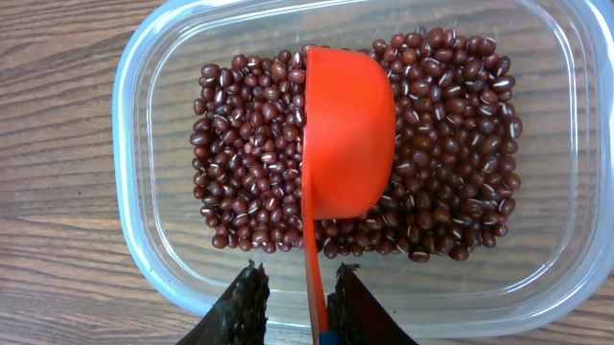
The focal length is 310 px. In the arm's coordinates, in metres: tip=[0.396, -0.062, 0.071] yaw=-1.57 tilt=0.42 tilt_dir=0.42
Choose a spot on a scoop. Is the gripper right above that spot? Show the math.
Scoop: at (348, 135)
Spot straight below the gripper: (321, 245)
Gap right in the picture ~ 0.013 m
Gap up in the picture ~ 0.045 m
Picture right, in the arm's axes = (cos(yaw), sin(yaw)) = (cos(-1.57), sin(-1.57)) = (0.001, -1.000)
Picture up, in the arm's axes = (-sin(yaw), cos(yaw)) = (1.000, 0.001)
Move = gap right * picture right + gap up * picture up = 0.013 * (0.001, -1.000) + 0.045 * (1.000, 0.001) = (0.045, -0.013) m
Target = tip + move = (0.396, -0.062) + (0.045, -0.013) = (0.441, -0.075) m
Length of the move = sqrt(0.045**2 + (-0.013)**2) = 0.047 m
Lined up (within 0.02 m)? 0.047 >= 0.02, so no
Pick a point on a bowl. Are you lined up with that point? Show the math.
Bowl: at (493, 295)
Spot straight below the gripper: (321, 245)
Gap right in the picture ~ 0.084 m
Gap up in the picture ~ -0.031 m
Picture right, in the arm's axes = (cos(yaw), sin(yaw)) = (cos(-1.57), sin(-1.57)) = (0.001, -1.000)
Picture up, in the arm's axes = (-sin(yaw), cos(yaw)) = (1.000, 0.001)
Move = gap right * picture right + gap up * picture up = 0.084 * (0.001, -1.000) + (-0.031) * (1.000, 0.001) = (-0.031, -0.084) m
Target = tip + move = (0.396, -0.062) + (-0.031, -0.084) = (0.365, -0.146) m
Length of the move = sqrt((-0.031)**2 + (-0.084)**2) = 0.090 m
Lined up (within 0.02 m)? 0.090 >= 0.02, so no
